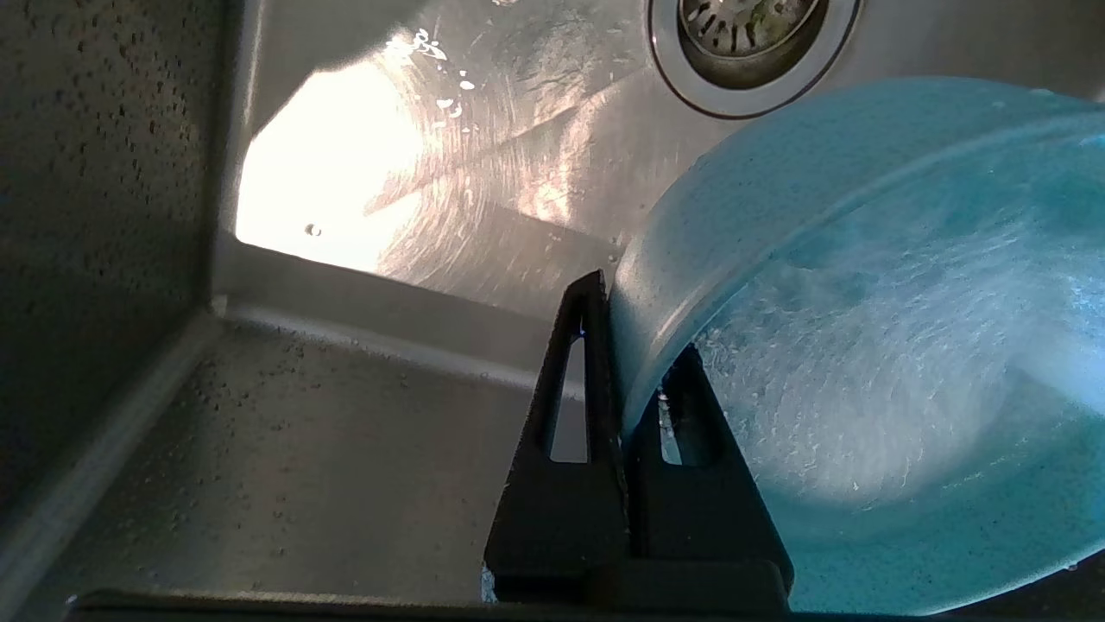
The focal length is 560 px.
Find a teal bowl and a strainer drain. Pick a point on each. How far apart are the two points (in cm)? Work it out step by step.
Teal bowl: pixel (937, 476), depth: about 17.7 cm
Strainer drain: pixel (746, 50), depth: about 28.8 cm
Difference across the image: about 18.9 cm
Depth difference = 28.8 - 17.7 = 11.1 cm
Total distance = sqrt(difference across the image^2 + depth difference^2) = sqrt(18.9^2 + 11.1^2) = 21.9 cm
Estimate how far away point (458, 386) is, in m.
0.35
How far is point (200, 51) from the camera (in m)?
0.24
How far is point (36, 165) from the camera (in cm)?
17.3
